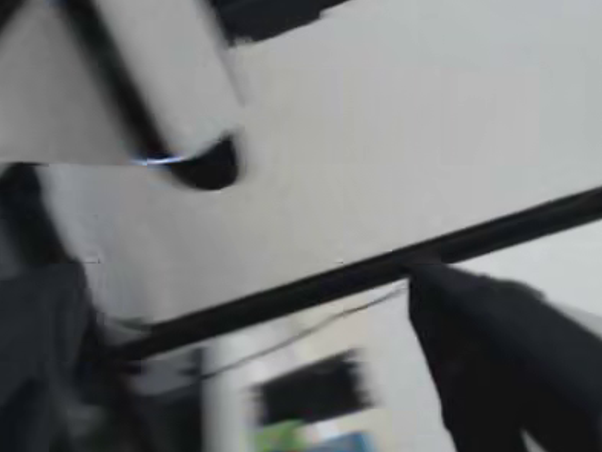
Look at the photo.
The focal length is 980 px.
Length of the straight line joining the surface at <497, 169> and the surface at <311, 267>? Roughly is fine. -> 7 inches
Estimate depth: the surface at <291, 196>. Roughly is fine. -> 31 inches
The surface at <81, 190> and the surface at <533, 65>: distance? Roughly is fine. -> 15 inches
